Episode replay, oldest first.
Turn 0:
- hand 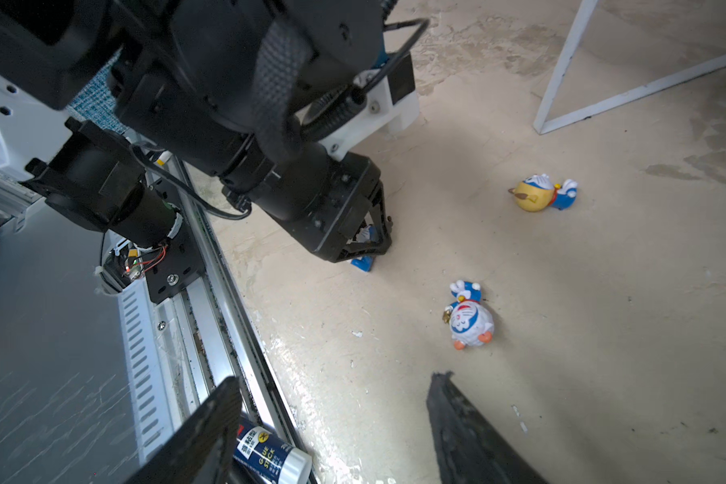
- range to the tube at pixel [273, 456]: 202 mm.
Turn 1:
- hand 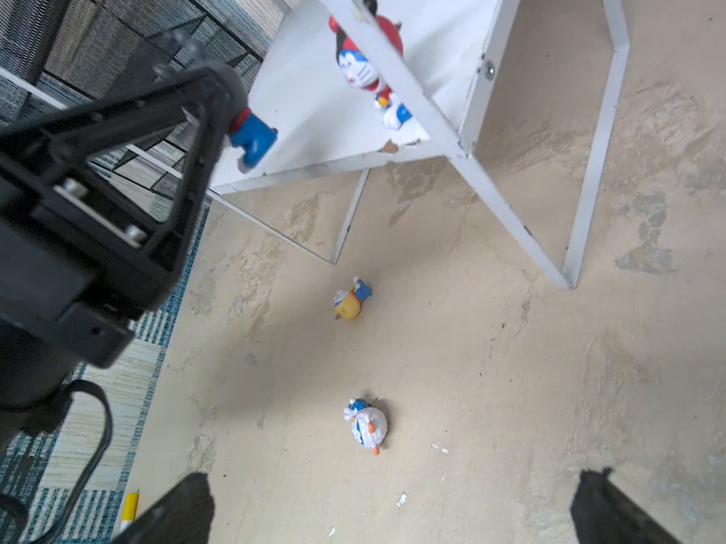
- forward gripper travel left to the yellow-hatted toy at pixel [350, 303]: 277 mm.
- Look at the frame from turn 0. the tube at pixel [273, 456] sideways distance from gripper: 44 mm to the left.
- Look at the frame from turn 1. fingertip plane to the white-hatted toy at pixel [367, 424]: 165 mm.
